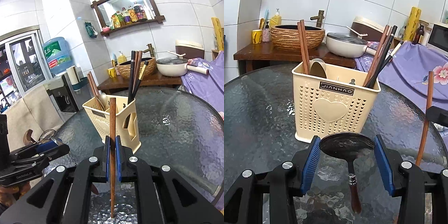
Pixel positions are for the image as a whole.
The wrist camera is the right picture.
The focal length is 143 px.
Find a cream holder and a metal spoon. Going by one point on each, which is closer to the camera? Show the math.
Cream holder: pixel (335, 105), depth ≈ 23.2 cm
Metal spoon: pixel (347, 144), depth ≈ 11.4 cm
Compare the depths: 11.4 < 23.2
Closer: metal spoon
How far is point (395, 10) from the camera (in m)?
1.146
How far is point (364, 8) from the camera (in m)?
1.089
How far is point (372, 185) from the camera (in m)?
0.237
